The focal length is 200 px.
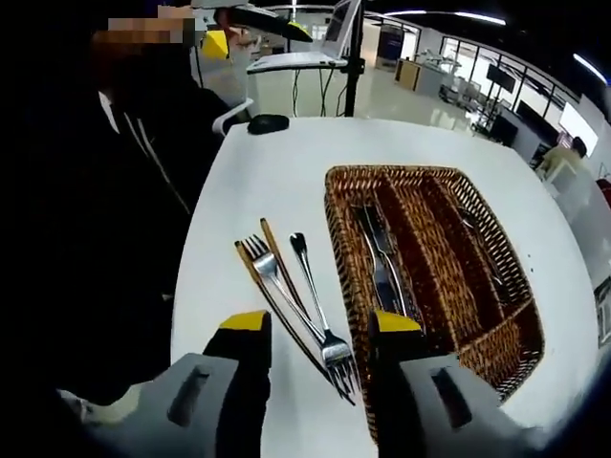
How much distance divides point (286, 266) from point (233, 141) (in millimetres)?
335

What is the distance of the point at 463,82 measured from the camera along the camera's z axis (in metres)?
2.822

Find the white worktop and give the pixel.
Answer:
[277,182]

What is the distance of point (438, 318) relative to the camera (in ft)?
0.513

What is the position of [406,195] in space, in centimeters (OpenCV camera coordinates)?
(16.2, -5.3, 29.1)

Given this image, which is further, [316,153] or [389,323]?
[316,153]

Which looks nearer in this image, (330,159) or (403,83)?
(330,159)

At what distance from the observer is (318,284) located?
0.221m

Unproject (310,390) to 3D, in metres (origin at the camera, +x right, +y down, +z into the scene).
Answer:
(0.002, 0.158, 0.150)

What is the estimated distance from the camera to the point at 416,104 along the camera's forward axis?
2865 millimetres

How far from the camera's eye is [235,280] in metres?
0.221

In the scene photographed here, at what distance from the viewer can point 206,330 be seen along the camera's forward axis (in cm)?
18.2

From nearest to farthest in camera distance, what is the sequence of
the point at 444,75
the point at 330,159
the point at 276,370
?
the point at 276,370
the point at 330,159
the point at 444,75

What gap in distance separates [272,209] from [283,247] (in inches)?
2.56

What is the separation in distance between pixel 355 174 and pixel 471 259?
0.203m

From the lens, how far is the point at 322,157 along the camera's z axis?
0.365 meters

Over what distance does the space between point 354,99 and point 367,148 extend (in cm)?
39.7

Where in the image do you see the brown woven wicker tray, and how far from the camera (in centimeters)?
(435, 277), 16.9 centimeters

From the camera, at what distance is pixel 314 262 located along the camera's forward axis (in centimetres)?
23.7
